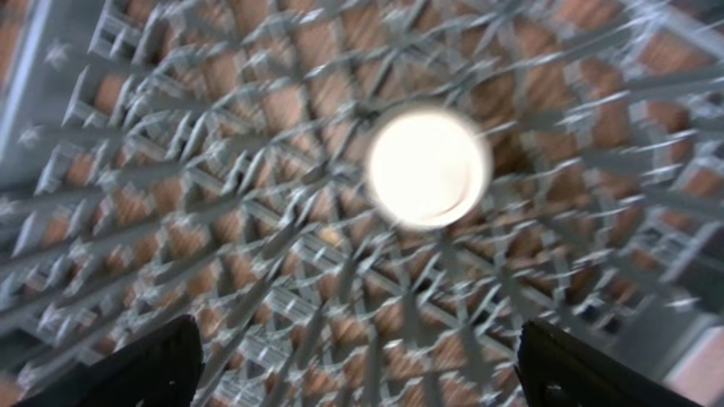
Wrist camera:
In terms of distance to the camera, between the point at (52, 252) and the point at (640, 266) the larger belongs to the point at (52, 252).
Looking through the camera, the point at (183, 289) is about 318 millimetres away.
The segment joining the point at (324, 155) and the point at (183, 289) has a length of 172 millimetres.
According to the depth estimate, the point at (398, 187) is 176 millimetres from the camera.
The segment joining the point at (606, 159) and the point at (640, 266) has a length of 93 millimetres.
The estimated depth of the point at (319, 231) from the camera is 292 millimetres.
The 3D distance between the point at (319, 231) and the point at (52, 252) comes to 235 millimetres.
